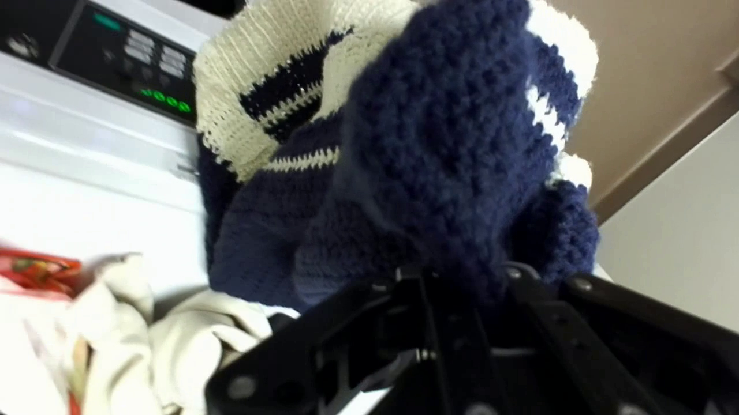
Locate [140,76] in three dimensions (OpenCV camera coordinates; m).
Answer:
(-0.238, -0.137, 0.436)

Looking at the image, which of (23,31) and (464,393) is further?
(23,31)

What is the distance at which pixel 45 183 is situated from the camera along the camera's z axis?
359 mm

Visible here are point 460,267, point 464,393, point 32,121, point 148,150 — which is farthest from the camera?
point 148,150

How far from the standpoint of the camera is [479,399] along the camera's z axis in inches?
2.83

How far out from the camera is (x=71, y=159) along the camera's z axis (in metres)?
0.35

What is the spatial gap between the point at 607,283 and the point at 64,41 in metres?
0.49

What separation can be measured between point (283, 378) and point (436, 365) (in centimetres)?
3.1

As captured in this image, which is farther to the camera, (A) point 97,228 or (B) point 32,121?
(A) point 97,228

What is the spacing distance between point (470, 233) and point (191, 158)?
36.3cm

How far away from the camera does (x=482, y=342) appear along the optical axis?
0.09 metres

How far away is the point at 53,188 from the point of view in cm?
36.4

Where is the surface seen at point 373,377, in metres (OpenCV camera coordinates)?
(0.000, 0.047, 0.117)

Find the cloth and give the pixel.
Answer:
(444, 127)

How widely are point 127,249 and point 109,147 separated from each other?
11.1 centimetres

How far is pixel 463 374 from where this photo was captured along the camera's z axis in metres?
0.08

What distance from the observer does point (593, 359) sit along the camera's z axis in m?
0.08

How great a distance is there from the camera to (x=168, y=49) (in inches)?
19.27
